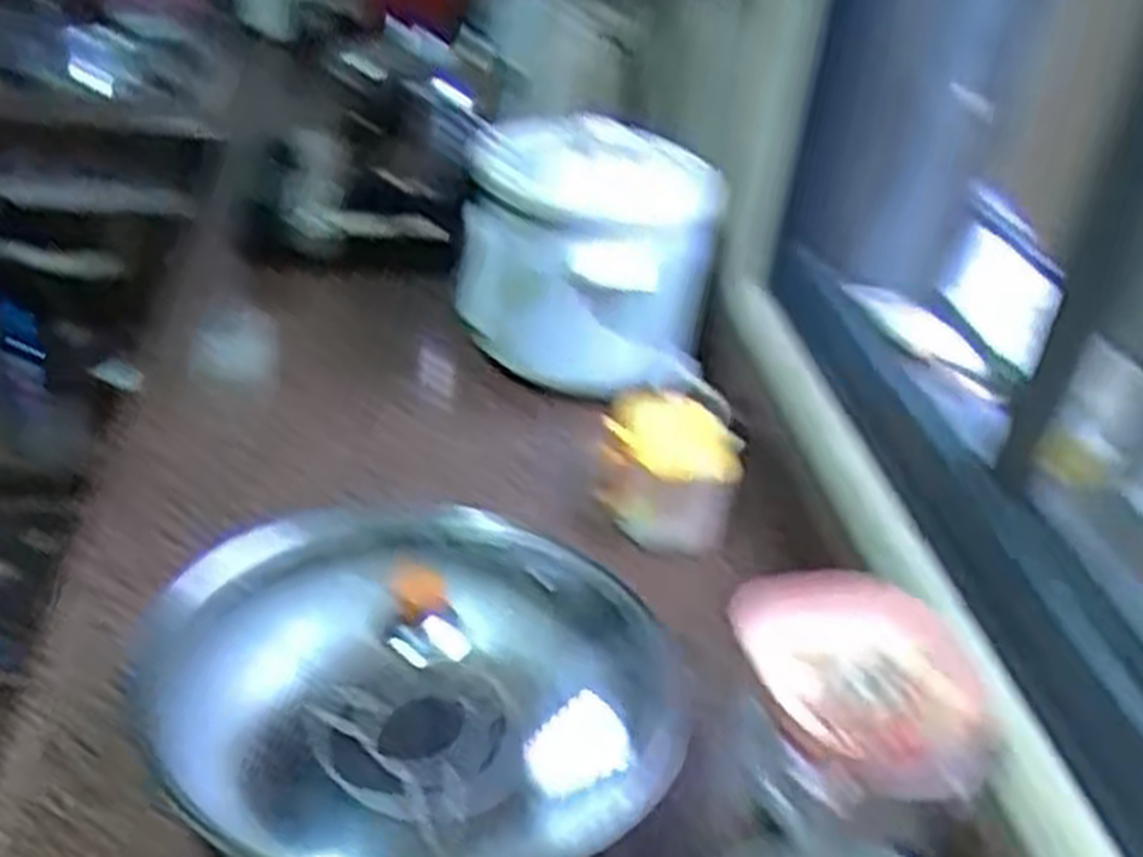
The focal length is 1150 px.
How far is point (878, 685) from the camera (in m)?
0.679
